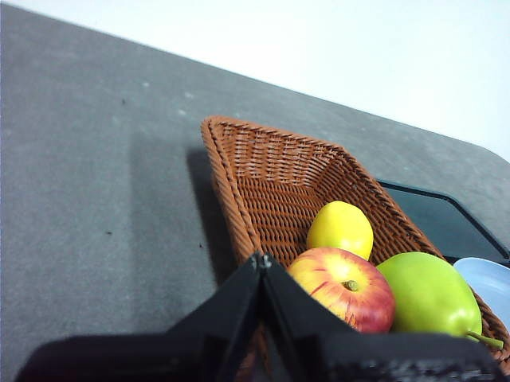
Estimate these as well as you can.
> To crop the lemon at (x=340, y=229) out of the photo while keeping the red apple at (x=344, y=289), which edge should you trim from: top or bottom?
top
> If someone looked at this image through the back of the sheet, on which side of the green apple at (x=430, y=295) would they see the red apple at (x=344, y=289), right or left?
right
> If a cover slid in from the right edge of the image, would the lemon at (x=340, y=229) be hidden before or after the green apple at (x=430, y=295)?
after
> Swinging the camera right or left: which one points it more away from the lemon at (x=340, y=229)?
left
